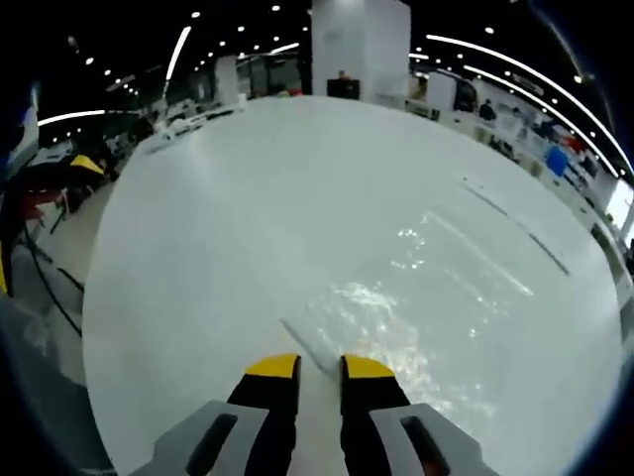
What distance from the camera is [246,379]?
7.3 cm

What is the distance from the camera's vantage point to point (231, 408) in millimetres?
51

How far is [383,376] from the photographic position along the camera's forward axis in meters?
0.076

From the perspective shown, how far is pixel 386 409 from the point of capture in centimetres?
5.2

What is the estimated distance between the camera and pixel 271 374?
0.259 feet
